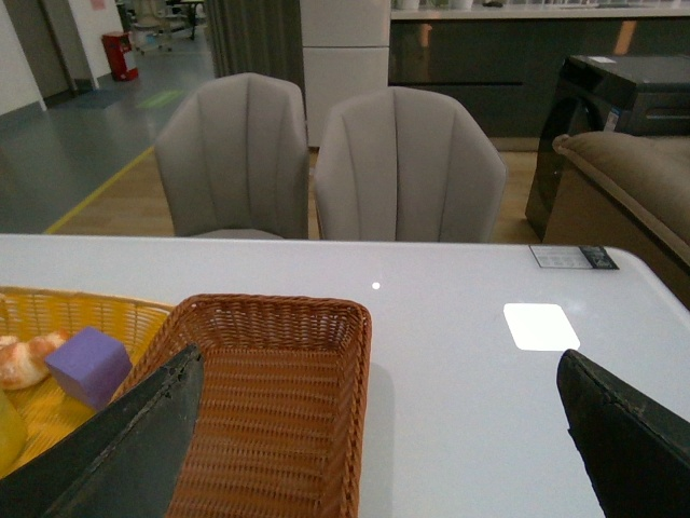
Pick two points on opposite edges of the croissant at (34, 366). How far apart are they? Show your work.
Physical span ≈ 5.5 cm
Edges: (32, 338), (36, 384)
Span in the image = √((36 − 32)² + (384 − 338)²) = 46 px
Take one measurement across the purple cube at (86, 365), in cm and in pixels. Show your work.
Physical span ≈ 7.4 cm
Edges: (68, 393), (107, 335)
Span in the image = √((107 − 68)² + (393 − 335)²) = 70 px
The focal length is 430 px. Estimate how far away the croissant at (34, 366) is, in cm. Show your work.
Distance from the camera = focal length × physical span / span in the image = 430 × 5.5 / 46 = 51.4 cm
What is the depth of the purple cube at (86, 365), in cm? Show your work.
Distance from the camera = focal length × physical span / span in the image = 430 × 7.4 / 70 = 45.5 cm
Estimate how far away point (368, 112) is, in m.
0.994
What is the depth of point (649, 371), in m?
0.549
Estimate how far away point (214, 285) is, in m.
0.694
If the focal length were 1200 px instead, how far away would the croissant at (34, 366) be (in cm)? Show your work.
Distance from the camera = focal length × physical span / span in the image = 1200 × 5.5 / 46 = 143.5 cm
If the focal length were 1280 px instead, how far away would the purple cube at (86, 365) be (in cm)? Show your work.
Distance from the camera = focal length × physical span / span in the image = 1280 × 7.4 / 70 = 135.3 cm
